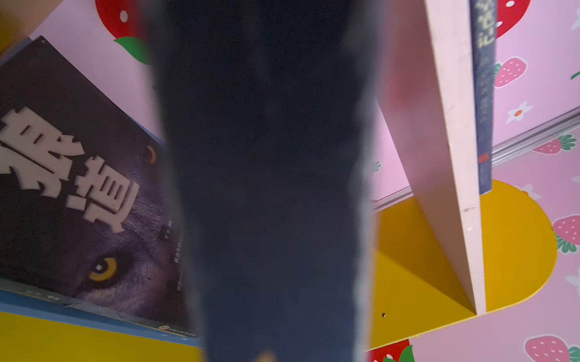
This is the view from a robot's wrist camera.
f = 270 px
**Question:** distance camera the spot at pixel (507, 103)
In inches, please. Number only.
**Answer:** 24.6

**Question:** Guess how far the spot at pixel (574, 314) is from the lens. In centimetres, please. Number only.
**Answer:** 52.8

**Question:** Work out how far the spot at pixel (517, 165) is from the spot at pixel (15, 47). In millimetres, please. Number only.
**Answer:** 953

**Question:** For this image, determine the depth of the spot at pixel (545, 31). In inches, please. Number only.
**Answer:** 19.8

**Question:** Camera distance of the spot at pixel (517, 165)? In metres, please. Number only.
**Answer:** 0.705

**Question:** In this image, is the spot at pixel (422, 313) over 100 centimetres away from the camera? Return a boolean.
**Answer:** False

